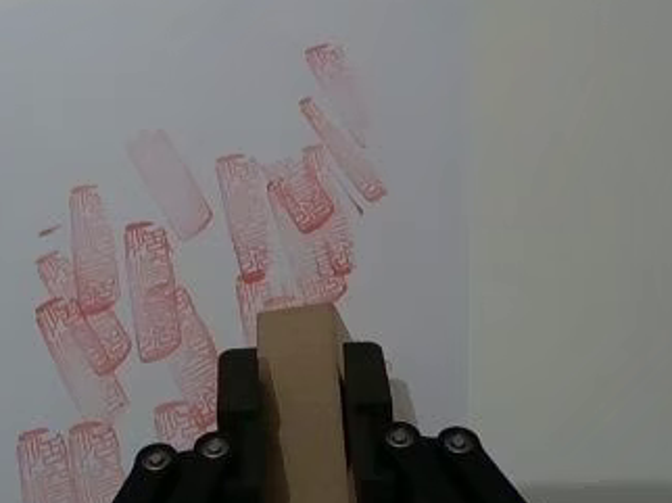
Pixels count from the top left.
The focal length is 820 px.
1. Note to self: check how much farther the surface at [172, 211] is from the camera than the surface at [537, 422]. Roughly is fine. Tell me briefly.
Looks like 32 millimeters.
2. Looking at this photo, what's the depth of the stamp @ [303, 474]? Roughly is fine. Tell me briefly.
163 millimeters.
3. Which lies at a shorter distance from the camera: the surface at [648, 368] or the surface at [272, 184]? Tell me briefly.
It's the surface at [648, 368].
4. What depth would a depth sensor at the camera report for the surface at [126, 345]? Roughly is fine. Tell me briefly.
It's about 212 millimeters away.
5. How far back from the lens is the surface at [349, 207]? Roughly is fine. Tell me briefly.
Close to 219 millimeters.
